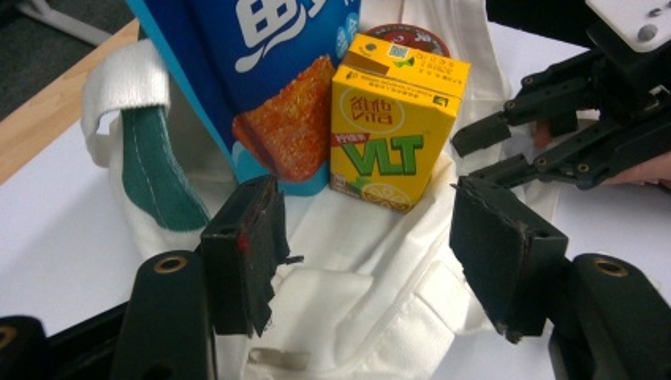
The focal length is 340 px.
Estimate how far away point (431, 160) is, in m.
0.19
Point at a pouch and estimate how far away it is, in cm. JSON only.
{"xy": [261, 87], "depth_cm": 15.6}
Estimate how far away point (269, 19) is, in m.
0.14
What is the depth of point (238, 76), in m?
0.14
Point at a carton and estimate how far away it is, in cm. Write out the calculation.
Pixel: (396, 125)
Endpoints: (332, 107), (445, 140)
Apparent span = √((445 - 332)² + (140 - 107)²) = 118 px
True span ≈ 6.1 cm
Distance = focal length · true span / apparent span = 340 · 6.1 / 118 = 17.6 cm
